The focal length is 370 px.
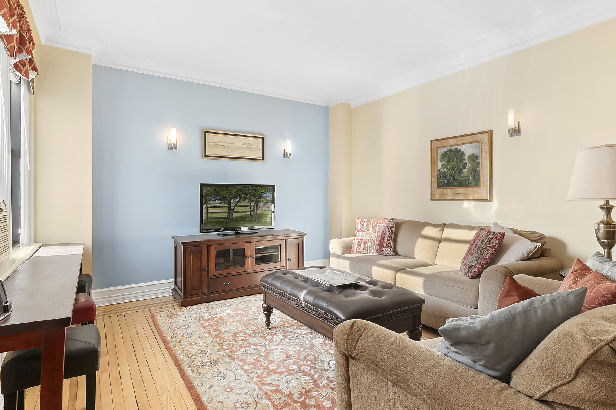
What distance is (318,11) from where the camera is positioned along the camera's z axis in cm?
300

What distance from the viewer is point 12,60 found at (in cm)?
256

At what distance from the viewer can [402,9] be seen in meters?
2.95

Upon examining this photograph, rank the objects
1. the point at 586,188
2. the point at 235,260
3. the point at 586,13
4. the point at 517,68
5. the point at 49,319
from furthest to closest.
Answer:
the point at 235,260
the point at 517,68
the point at 586,13
the point at 586,188
the point at 49,319

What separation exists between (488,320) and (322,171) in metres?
4.55

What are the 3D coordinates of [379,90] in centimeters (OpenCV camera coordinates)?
(96, -152, 489)

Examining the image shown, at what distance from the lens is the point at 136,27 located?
3330 mm

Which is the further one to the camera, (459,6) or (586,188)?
(459,6)

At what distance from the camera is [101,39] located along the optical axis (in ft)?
11.6

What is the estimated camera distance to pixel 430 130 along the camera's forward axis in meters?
4.27

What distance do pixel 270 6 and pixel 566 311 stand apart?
112 inches

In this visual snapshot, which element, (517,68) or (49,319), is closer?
(49,319)

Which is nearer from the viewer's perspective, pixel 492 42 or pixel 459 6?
pixel 459 6

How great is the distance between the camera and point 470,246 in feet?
10.7

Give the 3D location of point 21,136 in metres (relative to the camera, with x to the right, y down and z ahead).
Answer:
(-2.25, -0.54, 2.95)

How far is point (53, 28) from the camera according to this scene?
3.28m

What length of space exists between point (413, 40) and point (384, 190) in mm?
1965

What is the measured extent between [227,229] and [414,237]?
2154mm

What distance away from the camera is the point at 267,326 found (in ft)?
10.3

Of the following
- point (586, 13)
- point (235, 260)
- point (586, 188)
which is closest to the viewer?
point (586, 188)

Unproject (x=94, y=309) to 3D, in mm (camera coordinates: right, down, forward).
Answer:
(-1284, 632, 2258)

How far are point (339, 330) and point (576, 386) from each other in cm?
76

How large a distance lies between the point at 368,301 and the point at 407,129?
2812 mm
